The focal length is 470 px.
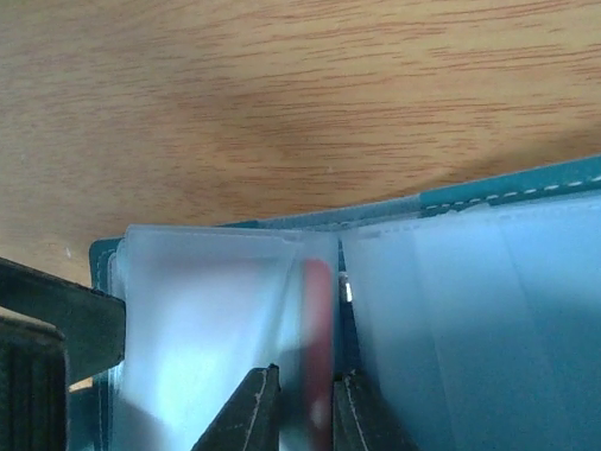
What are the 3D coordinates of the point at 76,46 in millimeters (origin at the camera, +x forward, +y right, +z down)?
(146, -70, -56)

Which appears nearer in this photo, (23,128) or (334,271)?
(334,271)

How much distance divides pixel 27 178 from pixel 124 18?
0.063 meters

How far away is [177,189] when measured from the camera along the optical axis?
0.406ft

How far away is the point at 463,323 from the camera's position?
84mm

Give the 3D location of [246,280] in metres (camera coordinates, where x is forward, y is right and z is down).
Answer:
(0.099, -0.011, 0.012)

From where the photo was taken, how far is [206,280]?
0.104 metres

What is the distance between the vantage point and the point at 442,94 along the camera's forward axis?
91 millimetres

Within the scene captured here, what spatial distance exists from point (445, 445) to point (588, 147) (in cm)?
5.8

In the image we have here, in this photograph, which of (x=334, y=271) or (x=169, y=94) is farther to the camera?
(x=169, y=94)

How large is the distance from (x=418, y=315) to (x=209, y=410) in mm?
51

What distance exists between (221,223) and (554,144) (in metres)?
0.074

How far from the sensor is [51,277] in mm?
114

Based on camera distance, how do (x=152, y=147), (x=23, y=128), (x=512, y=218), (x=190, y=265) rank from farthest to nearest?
(x=23, y=128) > (x=152, y=147) > (x=190, y=265) > (x=512, y=218)

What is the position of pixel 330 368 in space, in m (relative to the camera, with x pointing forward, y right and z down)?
(0.091, 0.006, 0.028)

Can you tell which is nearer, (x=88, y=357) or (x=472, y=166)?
(x=472, y=166)

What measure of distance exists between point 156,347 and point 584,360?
0.088 m

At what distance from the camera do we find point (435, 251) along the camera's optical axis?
87 millimetres

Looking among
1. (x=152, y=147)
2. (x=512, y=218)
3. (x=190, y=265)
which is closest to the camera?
(x=512, y=218)

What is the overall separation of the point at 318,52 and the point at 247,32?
21mm

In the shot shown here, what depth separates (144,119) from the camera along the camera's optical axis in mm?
131

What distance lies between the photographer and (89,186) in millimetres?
141

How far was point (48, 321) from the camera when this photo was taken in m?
0.111
